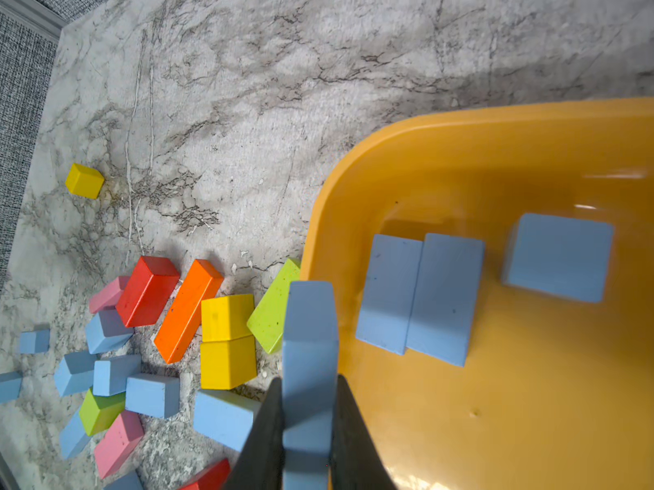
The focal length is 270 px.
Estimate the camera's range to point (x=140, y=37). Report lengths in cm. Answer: About 36.9cm
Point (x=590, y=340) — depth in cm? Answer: About 13.6cm
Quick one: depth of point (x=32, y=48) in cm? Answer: About 53.8cm
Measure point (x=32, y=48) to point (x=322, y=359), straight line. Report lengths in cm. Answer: About 89.7cm
